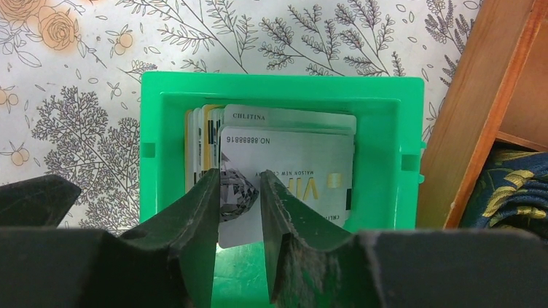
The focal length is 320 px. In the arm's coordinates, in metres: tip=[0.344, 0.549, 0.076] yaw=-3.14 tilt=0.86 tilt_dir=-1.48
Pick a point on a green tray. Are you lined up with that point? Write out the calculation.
Green tray: at (383, 100)
Spot straight below the gripper: (240, 175)
Gap right in the image ~ 0.063 m
Gap up in the image ~ 0.034 m
Image right, in the arm's axes = (cos(yaw), sin(yaw)) = (cos(-3.14), sin(-3.14)) = (-1.000, -0.002)
Image up, in the arm's axes = (-sin(yaw), cos(yaw)) = (0.002, -1.000)
Move = gap right * image right + gap up * image up = 0.063 * (-1.000, -0.002) + 0.034 * (0.002, -1.000) = (-0.063, -0.034) m
Goal = tip + move = (0.344, 0.549) + (-0.063, -0.034) = (0.281, 0.515) m
Length of the move = sqrt((-0.063)**2 + (-0.034)**2) = 0.072 m
Lined up (within 0.02 m)? 0.072 >= 0.02, so no
